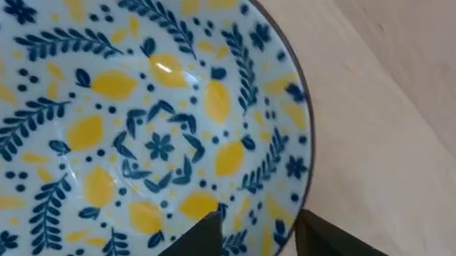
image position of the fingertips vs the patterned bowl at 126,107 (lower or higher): lower
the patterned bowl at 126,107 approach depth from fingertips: 1.7 inches
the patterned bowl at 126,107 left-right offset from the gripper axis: 2.2 inches to the left
